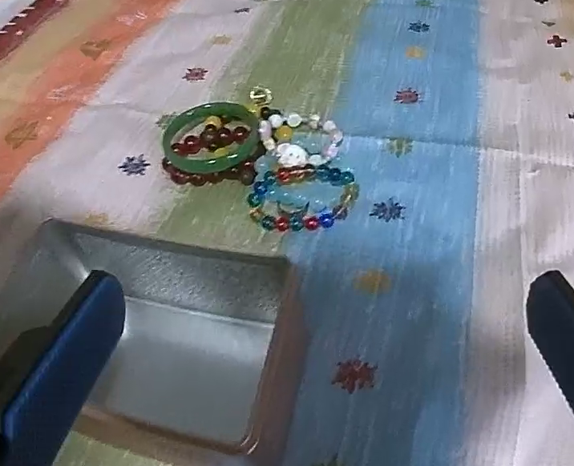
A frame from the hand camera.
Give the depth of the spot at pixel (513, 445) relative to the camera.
The depth at the spot at pixel (513, 445) is 0.209 meters.
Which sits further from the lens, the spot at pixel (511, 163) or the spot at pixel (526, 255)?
Between the spot at pixel (526, 255) and the spot at pixel (511, 163), the greater distance from the camera belongs to the spot at pixel (511, 163).
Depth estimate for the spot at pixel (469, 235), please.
In camera coordinates, the spot at pixel (469, 235) has a depth of 0.295 meters.
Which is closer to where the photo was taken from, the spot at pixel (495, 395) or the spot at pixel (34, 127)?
Between the spot at pixel (495, 395) and the spot at pixel (34, 127), the one closer to the camera is the spot at pixel (495, 395).
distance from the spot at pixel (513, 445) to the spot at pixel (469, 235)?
The distance from the spot at pixel (513, 445) to the spot at pixel (469, 235) is 0.137 meters.
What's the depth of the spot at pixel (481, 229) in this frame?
The camera sees the spot at pixel (481, 229) at a depth of 0.297 meters.
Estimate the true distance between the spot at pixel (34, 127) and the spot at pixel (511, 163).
The actual distance between the spot at pixel (34, 127) and the spot at pixel (511, 163) is close to 0.399 meters.
